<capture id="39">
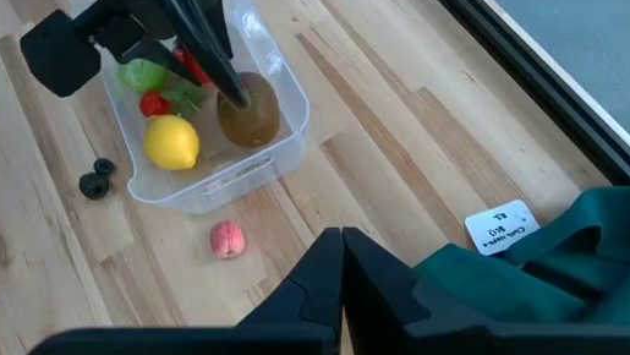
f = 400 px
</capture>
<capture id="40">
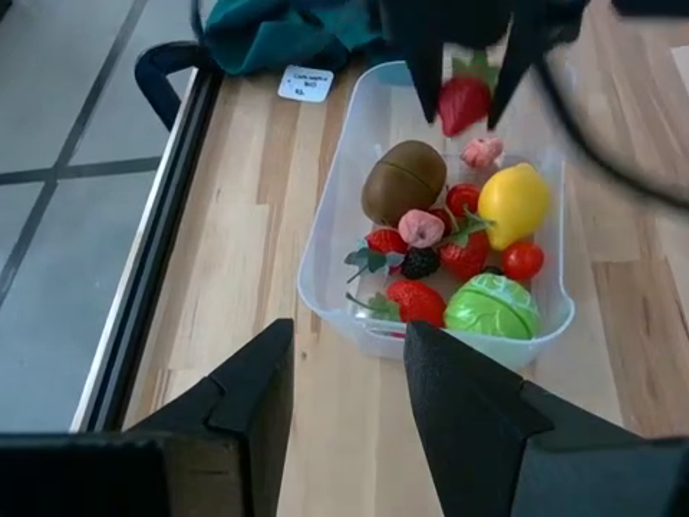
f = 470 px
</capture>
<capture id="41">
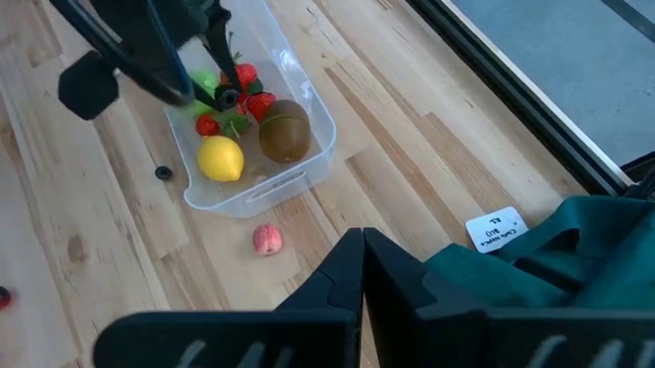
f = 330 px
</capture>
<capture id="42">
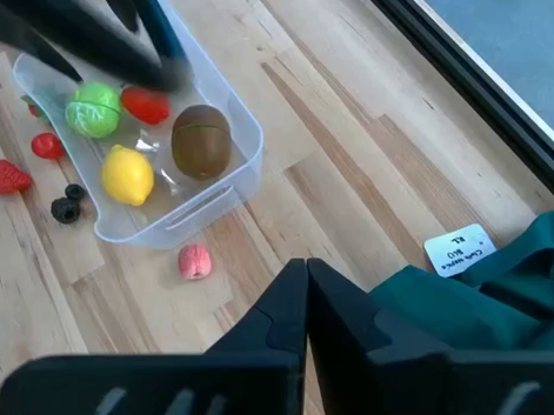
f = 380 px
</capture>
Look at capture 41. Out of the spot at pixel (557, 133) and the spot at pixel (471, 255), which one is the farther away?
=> the spot at pixel (557, 133)
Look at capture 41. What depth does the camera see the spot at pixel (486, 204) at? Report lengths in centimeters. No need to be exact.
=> 35 centimetres
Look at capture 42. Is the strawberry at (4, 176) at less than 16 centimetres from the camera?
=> no
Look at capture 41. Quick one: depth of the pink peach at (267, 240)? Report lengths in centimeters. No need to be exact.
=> 33 centimetres
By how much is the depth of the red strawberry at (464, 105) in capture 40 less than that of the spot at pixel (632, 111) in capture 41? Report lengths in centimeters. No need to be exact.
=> 106 centimetres
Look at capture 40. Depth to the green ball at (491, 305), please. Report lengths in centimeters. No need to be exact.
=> 25 centimetres
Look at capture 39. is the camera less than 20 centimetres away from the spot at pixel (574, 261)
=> no
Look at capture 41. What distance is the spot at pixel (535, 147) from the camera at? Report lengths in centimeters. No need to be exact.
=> 37 centimetres
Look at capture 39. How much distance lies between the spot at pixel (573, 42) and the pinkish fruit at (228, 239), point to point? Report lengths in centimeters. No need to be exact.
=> 150 centimetres
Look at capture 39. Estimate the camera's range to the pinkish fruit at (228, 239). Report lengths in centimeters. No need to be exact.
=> 33 centimetres
